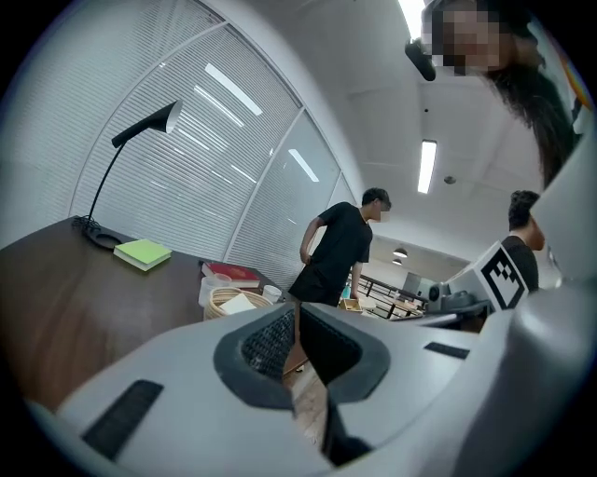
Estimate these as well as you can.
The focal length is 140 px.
1. What's the depth of the basket @ (223, 298) in this frame in cm? Just the number.
37.4
2. Say which is more distant from the camera: the point at (207, 139) or the point at (344, 140).
point at (344, 140)
3. the point at (287, 219) further than 300 cm from cam
Write 1 for yes and 0 for no.
0
4. What's the as-the-crow-flies distance from the basket @ (223, 298) to the point at (321, 151) in cm? Just the number.
177.0
5. i need the depth for the point at (294, 142)
Give it in cm. Just the number.
121.6
6. Does the camera see the point at (182, 197) from a shorter distance than the point at (321, 151)? Write 1 for yes and 0 for no.
1
7. Depth to the point at (218, 116), please. Give it in cm. Just the number.
67.7
